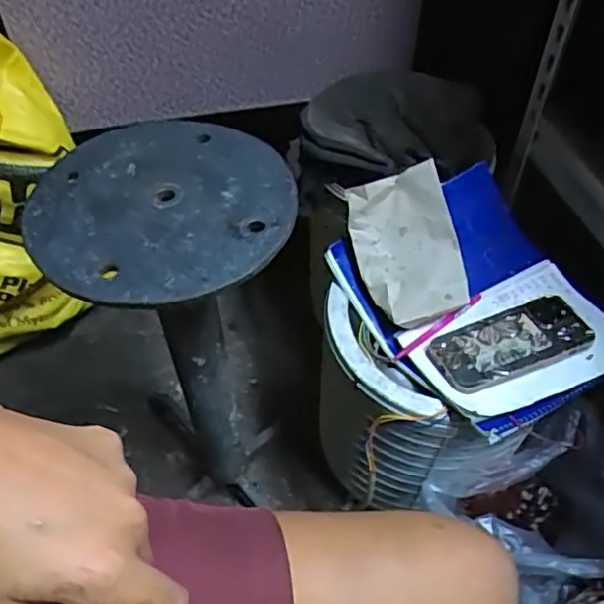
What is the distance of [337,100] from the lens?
2.865ft

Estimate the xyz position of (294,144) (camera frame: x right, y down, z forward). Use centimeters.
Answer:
(-1.0, -19.9, 80.0)

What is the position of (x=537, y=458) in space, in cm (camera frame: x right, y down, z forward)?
(27.0, 17.9, 69.9)

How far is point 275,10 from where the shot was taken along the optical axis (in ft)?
2.889

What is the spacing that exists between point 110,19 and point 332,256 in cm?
44.3

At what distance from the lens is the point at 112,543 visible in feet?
0.803

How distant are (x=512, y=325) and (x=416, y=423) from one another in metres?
0.152

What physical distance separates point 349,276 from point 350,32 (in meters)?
0.438

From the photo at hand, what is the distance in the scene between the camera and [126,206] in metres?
0.510

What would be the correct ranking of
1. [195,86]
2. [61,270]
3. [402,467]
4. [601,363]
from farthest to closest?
1. [195,86]
2. [402,467]
3. [601,363]
4. [61,270]

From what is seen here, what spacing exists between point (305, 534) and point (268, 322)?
721 mm

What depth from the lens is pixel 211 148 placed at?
553 mm

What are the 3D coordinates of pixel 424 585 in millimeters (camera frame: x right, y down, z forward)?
(79, 182, 389)

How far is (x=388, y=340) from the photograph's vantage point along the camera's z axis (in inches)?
27.99

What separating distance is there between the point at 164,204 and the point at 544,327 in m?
0.417

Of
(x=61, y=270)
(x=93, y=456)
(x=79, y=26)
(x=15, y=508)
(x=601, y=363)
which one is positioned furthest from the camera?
(x=79, y=26)

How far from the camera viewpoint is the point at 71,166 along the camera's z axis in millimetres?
537

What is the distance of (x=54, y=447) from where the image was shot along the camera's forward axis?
26.0 centimetres

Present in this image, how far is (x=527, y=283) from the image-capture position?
2.369 ft

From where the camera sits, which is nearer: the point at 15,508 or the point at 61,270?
the point at 15,508

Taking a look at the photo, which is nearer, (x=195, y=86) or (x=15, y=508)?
(x=15, y=508)

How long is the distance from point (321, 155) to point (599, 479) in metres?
0.499

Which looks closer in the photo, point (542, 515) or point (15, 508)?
point (15, 508)
